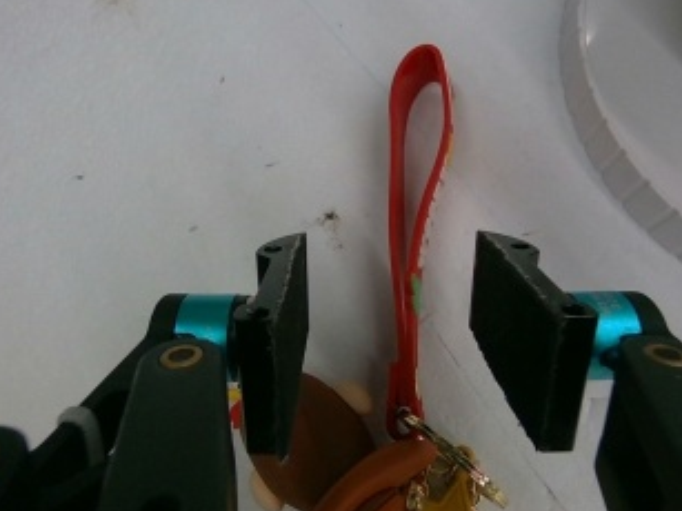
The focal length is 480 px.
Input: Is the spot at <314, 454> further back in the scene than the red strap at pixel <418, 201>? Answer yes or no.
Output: No
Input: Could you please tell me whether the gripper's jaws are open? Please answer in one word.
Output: Yes
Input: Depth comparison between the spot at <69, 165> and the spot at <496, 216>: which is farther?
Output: The spot at <69, 165>
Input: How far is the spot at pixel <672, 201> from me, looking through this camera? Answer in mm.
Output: 122 mm
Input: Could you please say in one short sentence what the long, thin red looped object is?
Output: It is the wrist strap of a keychain.
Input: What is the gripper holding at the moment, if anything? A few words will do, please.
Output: Nothing at the moment
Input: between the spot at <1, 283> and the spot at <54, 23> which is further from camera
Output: The spot at <54, 23>
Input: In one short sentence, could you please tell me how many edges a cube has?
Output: A cube has twelve edges.
